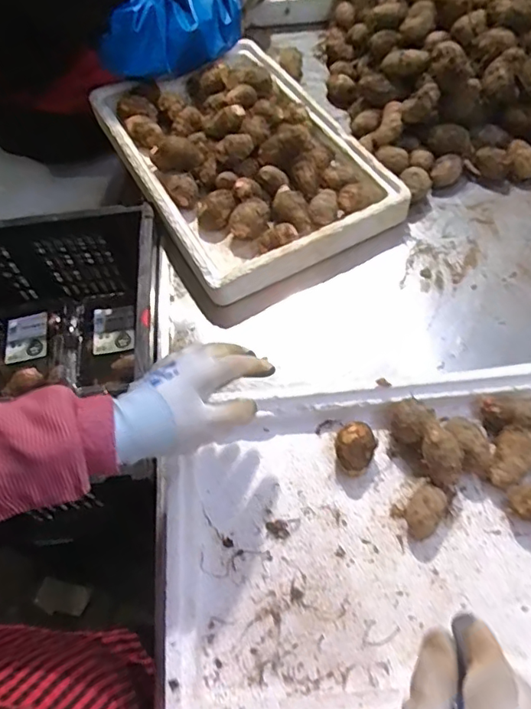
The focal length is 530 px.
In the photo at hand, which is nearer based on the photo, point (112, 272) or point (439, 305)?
point (439, 305)

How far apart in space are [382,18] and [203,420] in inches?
29.13

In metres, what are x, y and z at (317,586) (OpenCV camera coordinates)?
(0.048, 0.212, 0.487)

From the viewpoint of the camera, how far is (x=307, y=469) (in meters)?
0.542

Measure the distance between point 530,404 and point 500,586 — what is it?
17.5cm

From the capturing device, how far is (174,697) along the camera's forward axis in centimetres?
42.4

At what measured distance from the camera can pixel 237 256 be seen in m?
0.707

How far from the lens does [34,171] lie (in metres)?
1.217

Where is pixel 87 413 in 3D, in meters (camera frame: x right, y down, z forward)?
(-0.133, 0.044, 0.400)

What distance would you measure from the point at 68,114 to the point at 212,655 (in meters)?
1.084

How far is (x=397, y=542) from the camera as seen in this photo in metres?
0.502

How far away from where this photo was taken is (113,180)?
1082mm

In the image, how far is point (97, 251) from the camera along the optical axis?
81.5 cm

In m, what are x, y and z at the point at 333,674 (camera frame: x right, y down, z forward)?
(0.057, 0.270, 0.449)

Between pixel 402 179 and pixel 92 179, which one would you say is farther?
pixel 92 179

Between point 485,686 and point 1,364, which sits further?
point 1,364

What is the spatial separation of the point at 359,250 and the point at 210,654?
0.507 m

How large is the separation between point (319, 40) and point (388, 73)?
282 millimetres

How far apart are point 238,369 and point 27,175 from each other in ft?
3.313

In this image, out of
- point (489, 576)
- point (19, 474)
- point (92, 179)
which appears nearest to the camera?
point (19, 474)

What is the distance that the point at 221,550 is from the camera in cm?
50.6

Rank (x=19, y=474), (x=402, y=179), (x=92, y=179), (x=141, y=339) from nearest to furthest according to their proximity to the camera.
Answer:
(x=19, y=474), (x=141, y=339), (x=402, y=179), (x=92, y=179)

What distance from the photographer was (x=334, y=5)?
0.973m
